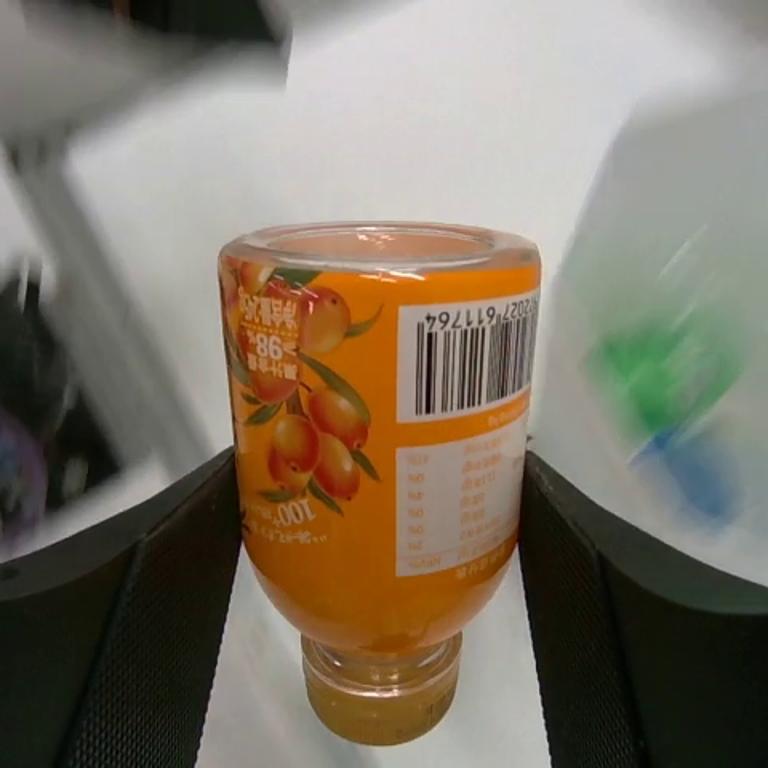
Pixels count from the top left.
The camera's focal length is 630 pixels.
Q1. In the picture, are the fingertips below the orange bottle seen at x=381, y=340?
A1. Yes.

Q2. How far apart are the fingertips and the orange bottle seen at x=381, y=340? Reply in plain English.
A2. Around 5.5 centimetres, I'd say.

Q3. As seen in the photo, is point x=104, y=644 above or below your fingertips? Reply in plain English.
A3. In the photo, point x=104, y=644 is below the fingertips.

